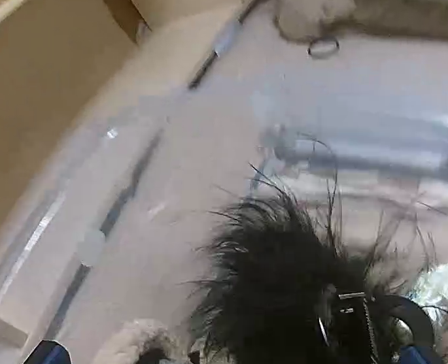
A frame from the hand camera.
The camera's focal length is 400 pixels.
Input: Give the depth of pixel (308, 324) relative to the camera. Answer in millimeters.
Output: 159 mm.
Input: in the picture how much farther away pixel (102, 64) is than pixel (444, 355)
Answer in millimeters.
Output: 672 mm.
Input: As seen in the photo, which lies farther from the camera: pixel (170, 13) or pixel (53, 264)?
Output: Pixel (170, 13).
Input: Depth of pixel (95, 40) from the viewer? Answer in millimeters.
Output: 765 mm.
